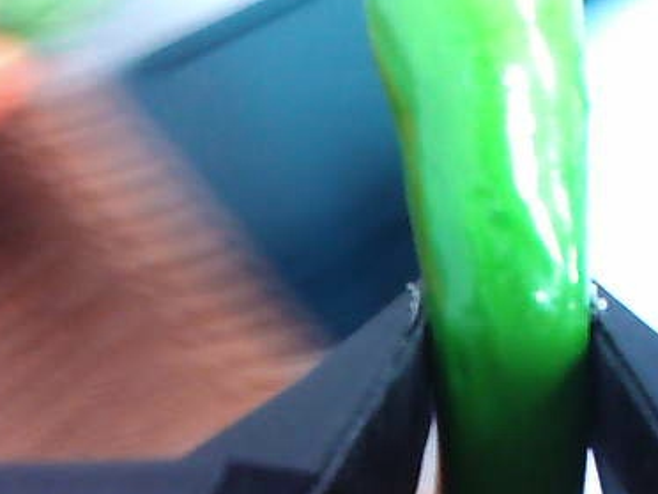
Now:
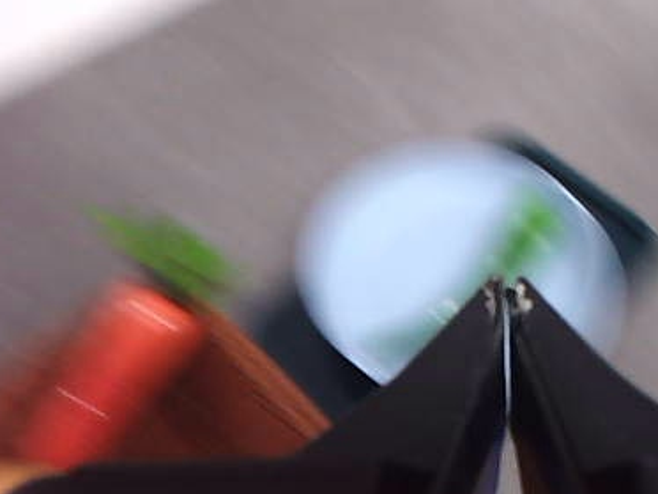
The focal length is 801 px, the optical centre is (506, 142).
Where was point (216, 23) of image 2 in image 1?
out of view
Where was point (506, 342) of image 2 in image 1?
on the gripper
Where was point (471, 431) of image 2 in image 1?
on the gripper
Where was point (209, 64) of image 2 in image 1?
out of view
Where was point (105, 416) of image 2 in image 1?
out of view
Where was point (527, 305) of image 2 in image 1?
on the gripper
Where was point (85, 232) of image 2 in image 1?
out of view
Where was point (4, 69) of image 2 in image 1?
out of view
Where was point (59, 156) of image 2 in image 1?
out of view
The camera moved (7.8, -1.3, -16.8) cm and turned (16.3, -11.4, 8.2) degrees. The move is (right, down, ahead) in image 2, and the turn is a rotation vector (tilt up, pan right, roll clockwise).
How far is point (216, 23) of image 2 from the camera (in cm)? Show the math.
In image 1: out of view, so can't triangulate
Estimated depth ≈ 77.1 cm
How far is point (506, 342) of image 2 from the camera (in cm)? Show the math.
In image 1: it moves with the camera, so can't triangulate
Estimated depth ≈ 11.3 cm
